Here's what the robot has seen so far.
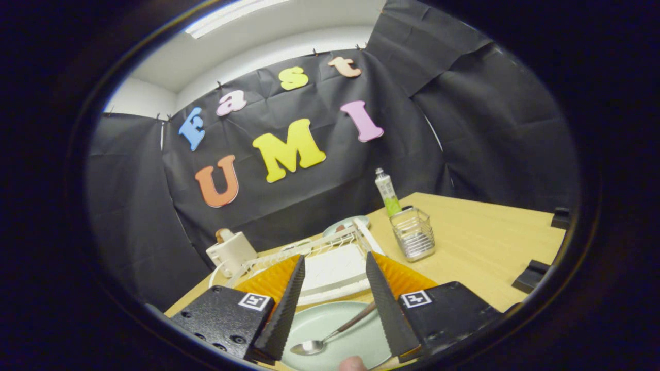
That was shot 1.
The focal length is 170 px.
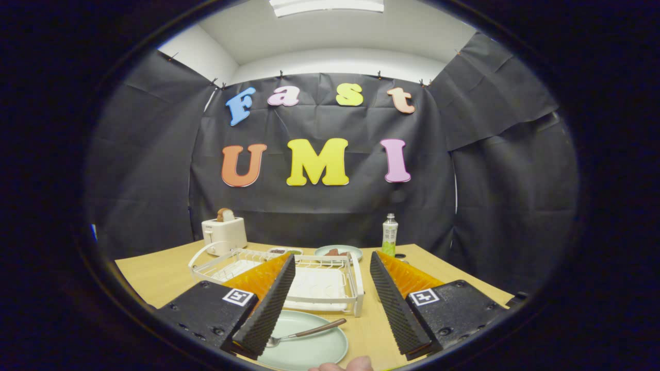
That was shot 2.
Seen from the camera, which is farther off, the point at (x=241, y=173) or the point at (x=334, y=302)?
The point at (x=241, y=173).
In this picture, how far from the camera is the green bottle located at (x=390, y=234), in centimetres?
59.4 centimeters.
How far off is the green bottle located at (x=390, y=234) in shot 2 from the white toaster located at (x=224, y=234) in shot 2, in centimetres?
64.9 centimeters.
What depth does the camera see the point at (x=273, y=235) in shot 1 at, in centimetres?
84.1 centimeters.
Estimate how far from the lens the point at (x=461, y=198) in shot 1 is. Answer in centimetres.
86.2 centimeters.
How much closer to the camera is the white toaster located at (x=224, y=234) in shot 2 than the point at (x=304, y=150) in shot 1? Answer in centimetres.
34.9 centimeters.
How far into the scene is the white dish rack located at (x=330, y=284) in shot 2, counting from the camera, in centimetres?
38.9 centimeters.
